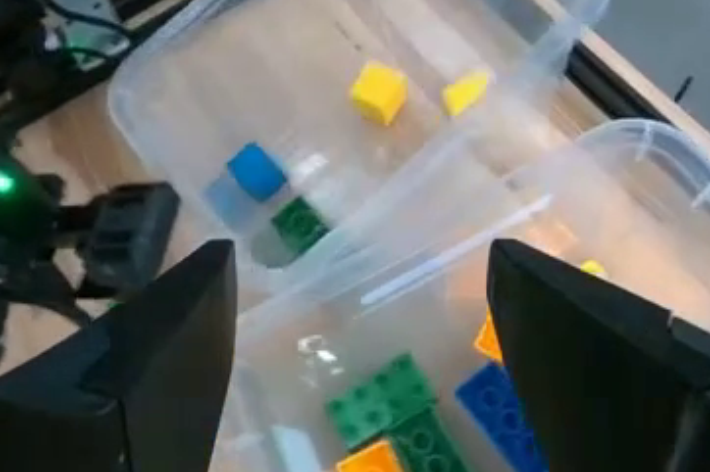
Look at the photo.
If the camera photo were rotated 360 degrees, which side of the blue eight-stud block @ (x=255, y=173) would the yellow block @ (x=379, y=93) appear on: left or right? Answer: Right.
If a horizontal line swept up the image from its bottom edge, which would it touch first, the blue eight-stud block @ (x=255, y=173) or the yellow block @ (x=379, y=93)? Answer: The blue eight-stud block.
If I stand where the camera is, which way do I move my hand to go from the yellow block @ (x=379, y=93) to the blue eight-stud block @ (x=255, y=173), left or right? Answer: Left.
